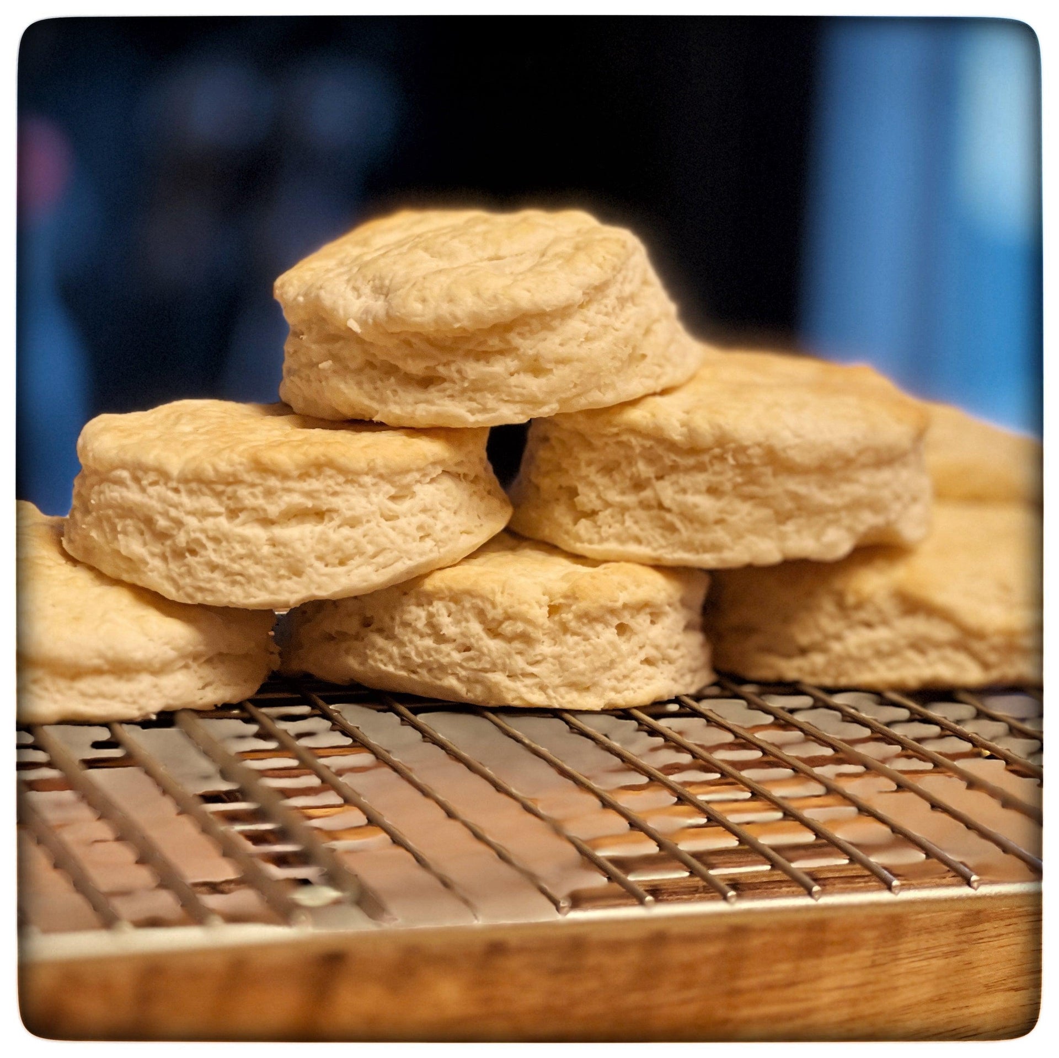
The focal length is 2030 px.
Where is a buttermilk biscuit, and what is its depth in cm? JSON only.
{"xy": [273, 502], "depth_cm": 30.3}
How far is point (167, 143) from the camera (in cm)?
31.3
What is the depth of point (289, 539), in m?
0.305
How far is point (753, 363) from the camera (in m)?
0.355
